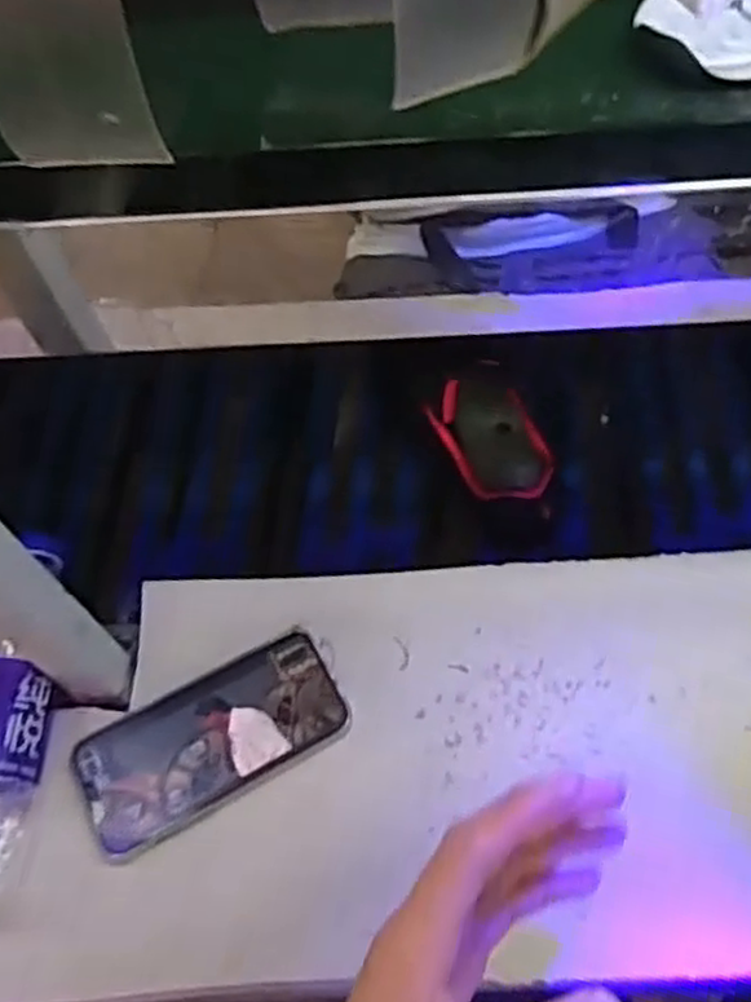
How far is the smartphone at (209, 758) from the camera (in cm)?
57.3
